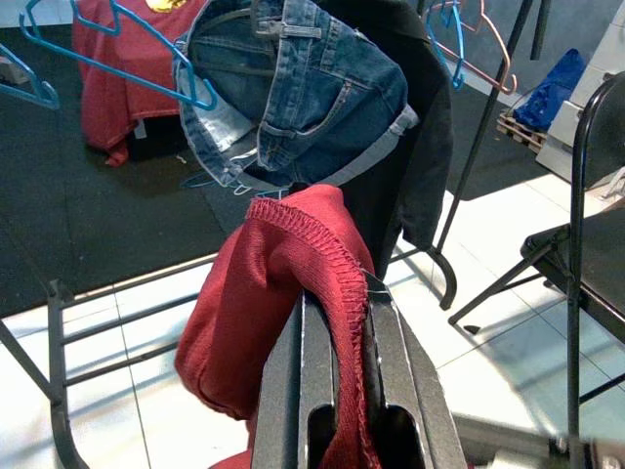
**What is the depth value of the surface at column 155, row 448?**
It's 82.7 cm away.

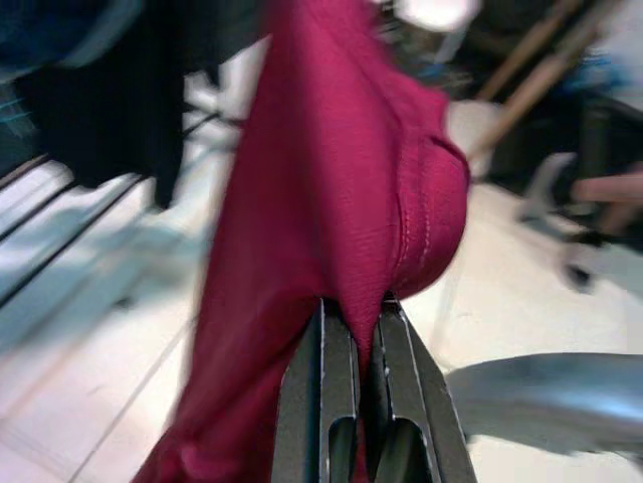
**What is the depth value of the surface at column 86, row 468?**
It's 73.1 cm away.

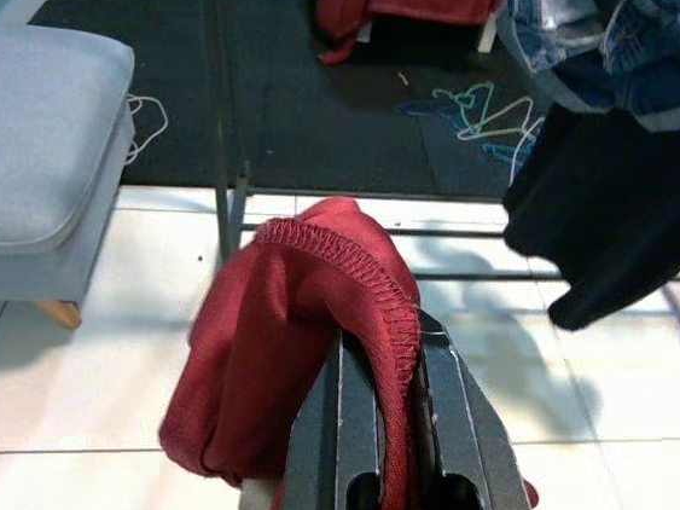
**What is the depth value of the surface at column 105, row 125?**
It's 80.6 cm away.

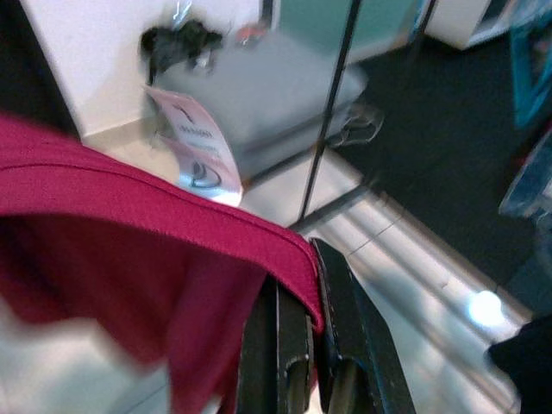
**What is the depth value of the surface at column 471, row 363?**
It's 88.1 cm away.

